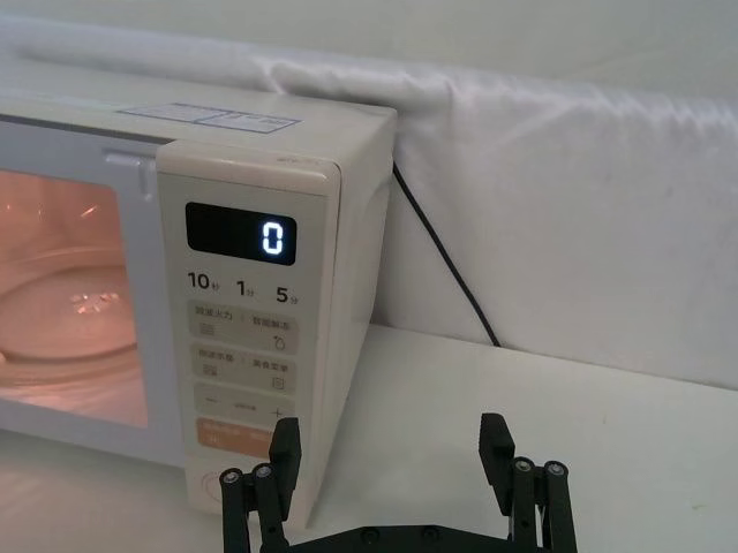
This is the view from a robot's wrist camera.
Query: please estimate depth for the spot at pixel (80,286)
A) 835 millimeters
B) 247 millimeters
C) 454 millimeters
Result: C
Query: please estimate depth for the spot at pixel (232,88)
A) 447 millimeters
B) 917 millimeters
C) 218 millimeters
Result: A
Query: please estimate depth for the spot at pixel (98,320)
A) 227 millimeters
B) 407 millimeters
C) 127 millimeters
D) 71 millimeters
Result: B
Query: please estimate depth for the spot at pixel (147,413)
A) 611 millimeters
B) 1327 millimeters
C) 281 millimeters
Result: C
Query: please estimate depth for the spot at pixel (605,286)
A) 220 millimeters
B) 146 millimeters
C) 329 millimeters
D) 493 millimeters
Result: D
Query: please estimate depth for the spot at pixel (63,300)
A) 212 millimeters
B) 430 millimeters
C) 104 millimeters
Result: B
